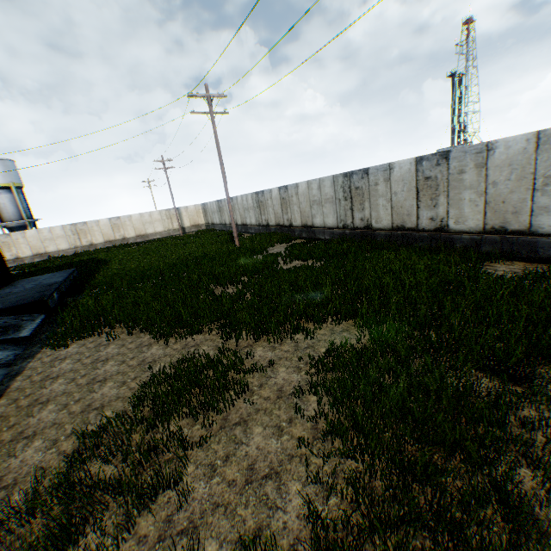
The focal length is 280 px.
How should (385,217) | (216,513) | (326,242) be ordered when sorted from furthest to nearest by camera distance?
(326,242)
(385,217)
(216,513)

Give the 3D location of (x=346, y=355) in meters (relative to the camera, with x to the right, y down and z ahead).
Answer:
(1.38, 1.55, 5.37)

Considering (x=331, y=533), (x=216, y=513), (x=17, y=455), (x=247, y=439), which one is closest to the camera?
(x=331, y=533)

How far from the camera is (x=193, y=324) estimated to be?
7.49 meters

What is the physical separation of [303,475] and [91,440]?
3.06m

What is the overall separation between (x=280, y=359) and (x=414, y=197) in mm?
9362

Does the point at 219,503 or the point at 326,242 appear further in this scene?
the point at 326,242

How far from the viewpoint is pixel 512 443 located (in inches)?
124

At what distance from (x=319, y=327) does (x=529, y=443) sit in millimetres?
3877

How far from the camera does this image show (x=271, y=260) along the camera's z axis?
12977 mm

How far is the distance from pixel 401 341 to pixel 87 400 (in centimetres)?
610

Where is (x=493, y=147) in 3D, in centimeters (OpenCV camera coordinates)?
(681, -399, 859)

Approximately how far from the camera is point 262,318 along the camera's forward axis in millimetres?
7113

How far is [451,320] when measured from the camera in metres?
5.51

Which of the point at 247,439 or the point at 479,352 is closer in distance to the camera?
the point at 247,439

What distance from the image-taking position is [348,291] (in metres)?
7.87

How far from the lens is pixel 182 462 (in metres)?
3.45

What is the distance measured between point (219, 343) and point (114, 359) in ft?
8.53

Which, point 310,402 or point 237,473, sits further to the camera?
point 310,402

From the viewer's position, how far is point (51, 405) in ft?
17.4

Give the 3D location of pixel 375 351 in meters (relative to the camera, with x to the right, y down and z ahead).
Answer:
(1.84, 1.40, 5.07)

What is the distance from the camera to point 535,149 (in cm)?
778

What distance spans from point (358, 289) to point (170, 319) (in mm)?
5573
